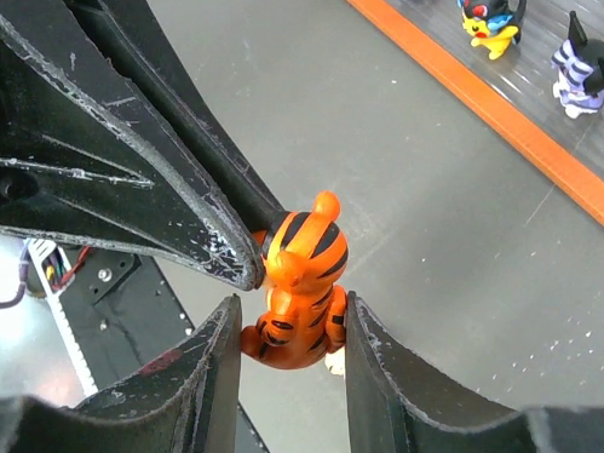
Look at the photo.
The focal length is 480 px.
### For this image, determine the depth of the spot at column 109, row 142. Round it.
The distance between the lens and the spot at column 109, row 142 is 5 in.

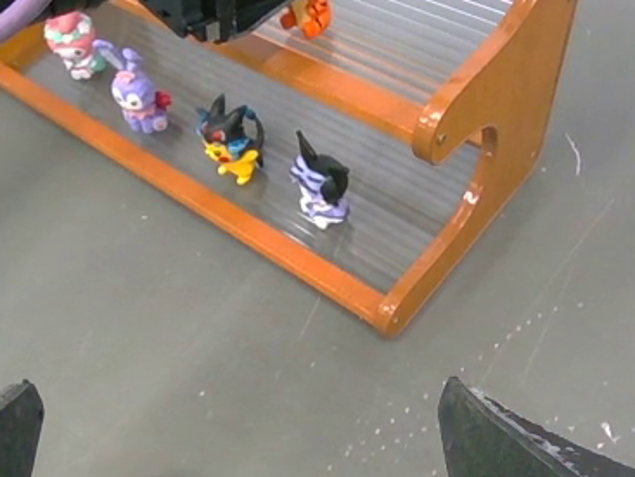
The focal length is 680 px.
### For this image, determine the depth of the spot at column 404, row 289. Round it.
The distance between the lens and the spot at column 404, row 289 is 17 in.

